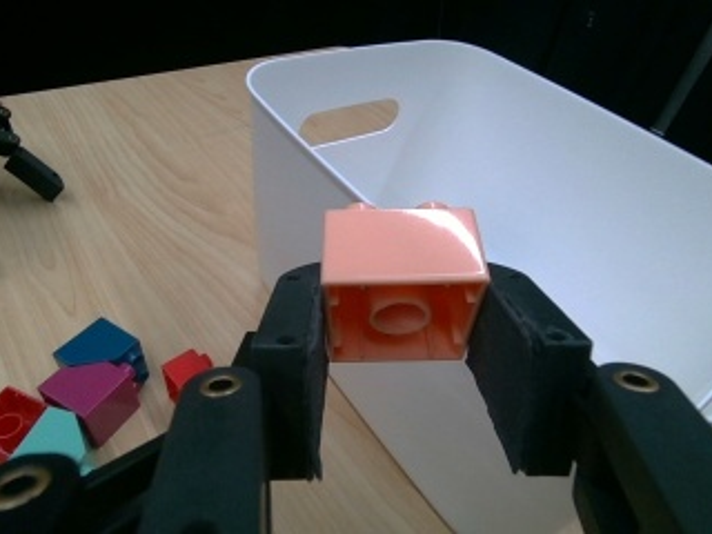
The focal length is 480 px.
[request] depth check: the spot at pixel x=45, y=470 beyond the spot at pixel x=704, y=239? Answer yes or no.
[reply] No
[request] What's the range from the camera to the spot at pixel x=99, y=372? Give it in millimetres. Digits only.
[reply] 244
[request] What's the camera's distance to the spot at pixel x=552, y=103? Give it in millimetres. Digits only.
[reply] 299
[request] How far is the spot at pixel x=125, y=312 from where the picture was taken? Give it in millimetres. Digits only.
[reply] 312
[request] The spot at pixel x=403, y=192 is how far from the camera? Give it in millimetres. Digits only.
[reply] 394
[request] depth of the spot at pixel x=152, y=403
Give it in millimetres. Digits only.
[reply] 269
